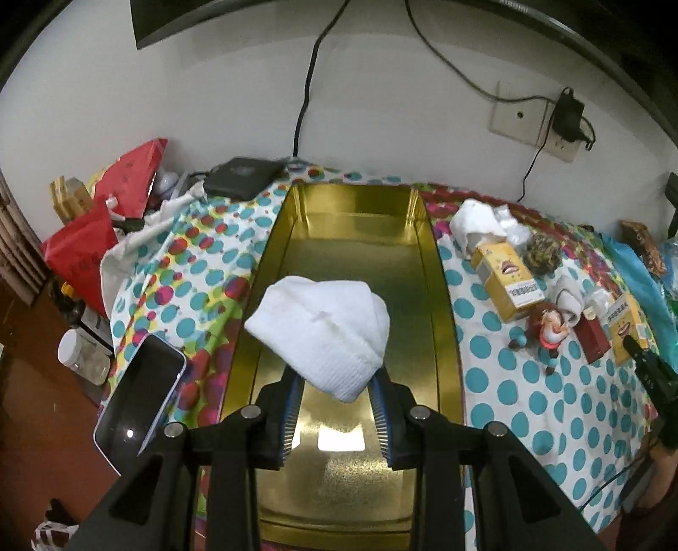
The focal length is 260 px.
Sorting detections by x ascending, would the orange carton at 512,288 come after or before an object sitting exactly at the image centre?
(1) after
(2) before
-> 1
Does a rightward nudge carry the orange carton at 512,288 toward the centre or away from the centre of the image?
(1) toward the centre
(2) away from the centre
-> 2
